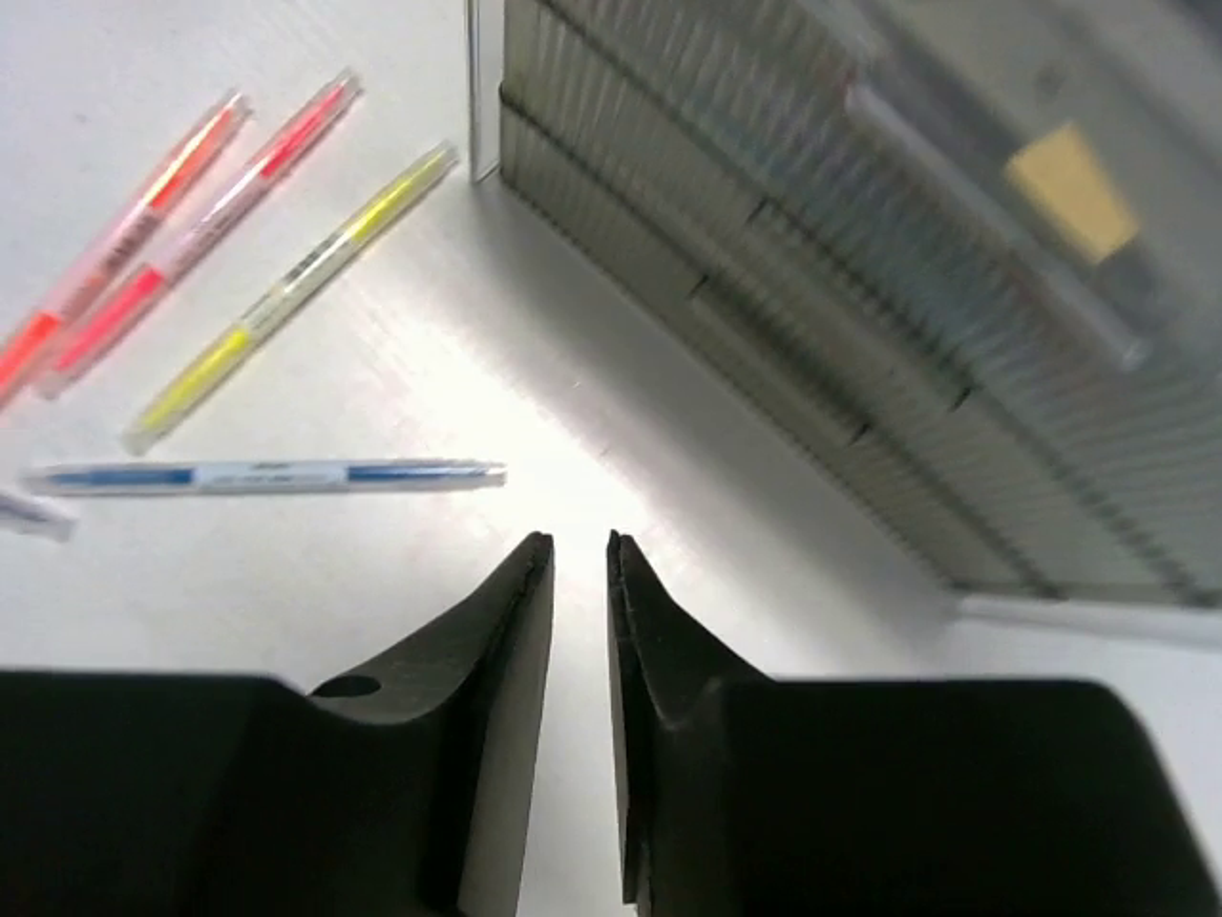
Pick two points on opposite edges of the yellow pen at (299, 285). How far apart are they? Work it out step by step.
Real size ≈ 15.5 cm
Edge pixels: (127, 446), (450, 146)
Apparent size = sqrt((450 - 127)^2 + (446 - 146)^2) = 441 px
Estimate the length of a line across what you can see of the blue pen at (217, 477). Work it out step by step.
Real size ≈ 15.6 cm
Edge pixels: (23, 480), (504, 474)
Apparent size = sqrt((504 - 23)^2 + (480 - 474)^2) = 481 px
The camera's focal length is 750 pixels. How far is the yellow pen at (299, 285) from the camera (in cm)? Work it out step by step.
Depth = focal length * real size / apparent size = 750 * 15.5 / 441 = 26.4 cm
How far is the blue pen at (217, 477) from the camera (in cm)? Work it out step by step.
Depth = focal length * real size / apparent size = 750 * 15.6 / 481 = 24.3 cm
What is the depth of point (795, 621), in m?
0.28
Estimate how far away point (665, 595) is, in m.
0.11
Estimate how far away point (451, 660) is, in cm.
8.5
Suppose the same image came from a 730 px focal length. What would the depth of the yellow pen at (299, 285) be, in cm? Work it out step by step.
Depth = focal length * real size / apparent size = 730 * 15.5 / 441 = 25.7 cm
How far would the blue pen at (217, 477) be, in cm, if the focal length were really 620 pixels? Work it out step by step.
Depth = focal length * real size / apparent size = 620 * 15.6 / 481 = 20.1 cm
